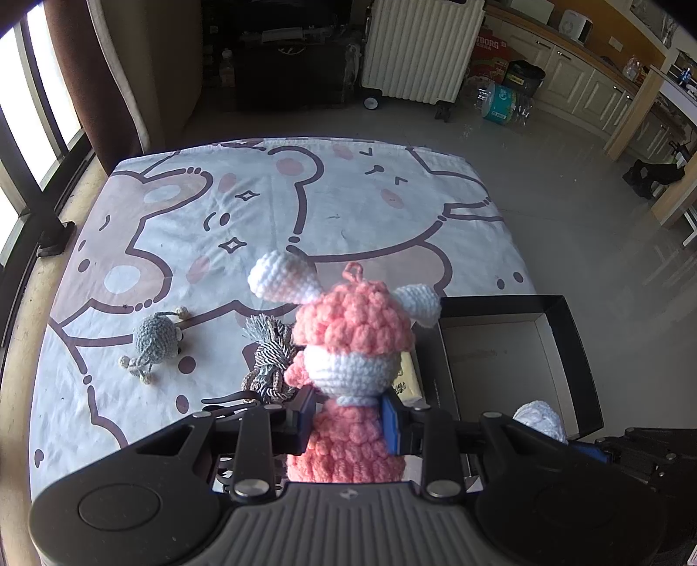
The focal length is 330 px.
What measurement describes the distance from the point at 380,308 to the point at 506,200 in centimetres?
89.8

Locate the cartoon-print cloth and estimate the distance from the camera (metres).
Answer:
(305, 209), 0.456 metres

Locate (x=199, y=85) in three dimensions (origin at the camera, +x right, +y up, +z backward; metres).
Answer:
(-0.494, 0.778, -0.795)

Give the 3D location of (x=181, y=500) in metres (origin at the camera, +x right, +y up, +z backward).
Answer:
(-0.034, -0.037, -0.052)

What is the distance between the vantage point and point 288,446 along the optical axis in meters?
0.100

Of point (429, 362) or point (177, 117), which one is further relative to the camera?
point (177, 117)

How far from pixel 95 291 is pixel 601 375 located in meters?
1.015

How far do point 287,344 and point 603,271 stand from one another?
3.186 feet

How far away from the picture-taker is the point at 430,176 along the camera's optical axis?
0.534m

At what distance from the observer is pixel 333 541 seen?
1.83 inches

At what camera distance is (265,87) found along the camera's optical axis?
2.660 feet

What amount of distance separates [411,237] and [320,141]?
0.263 m

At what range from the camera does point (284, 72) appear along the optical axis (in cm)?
77.9

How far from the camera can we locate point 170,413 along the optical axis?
0.302 m

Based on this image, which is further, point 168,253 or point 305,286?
point 168,253

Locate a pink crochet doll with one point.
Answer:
(353, 344)

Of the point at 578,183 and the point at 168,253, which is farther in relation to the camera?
the point at 578,183

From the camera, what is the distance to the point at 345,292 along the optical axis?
0.462ft

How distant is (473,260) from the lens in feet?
1.476
